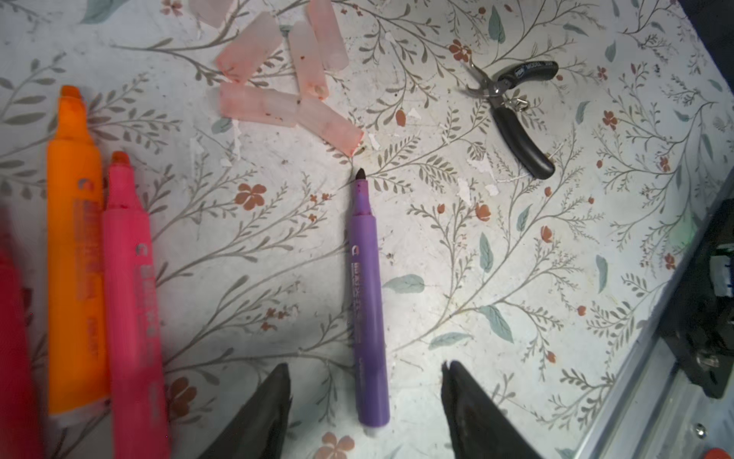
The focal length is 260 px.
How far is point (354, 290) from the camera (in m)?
0.128
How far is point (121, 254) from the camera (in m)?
0.099
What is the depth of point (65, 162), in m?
0.098
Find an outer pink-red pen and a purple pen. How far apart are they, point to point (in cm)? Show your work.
Outer pink-red pen: pixel (133, 332), depth ~ 9.6 cm
Purple pen: pixel (373, 402), depth ~ 12.0 cm
Gap in the image plane ~ 9.9 cm
Depth gap = 12.0 - 9.6 = 2.4 cm
Distance = sqrt(gap in the image plane**2 + depth gap**2) = sqrt(9.9**2 + 2.4**2) = 10.2 cm
